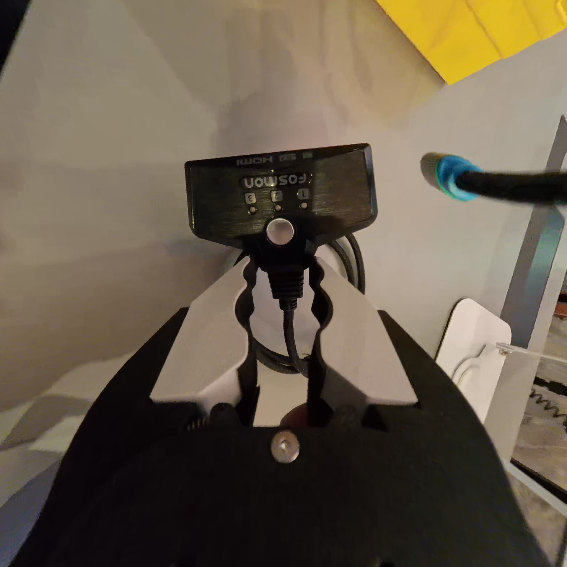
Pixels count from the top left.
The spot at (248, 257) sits 130 millimeters from the camera.
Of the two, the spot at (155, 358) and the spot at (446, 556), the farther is the spot at (155, 358).
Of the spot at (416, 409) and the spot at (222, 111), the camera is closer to the spot at (416, 409).
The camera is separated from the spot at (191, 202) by 123 millimeters.
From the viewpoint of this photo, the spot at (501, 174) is 64 millimeters away.
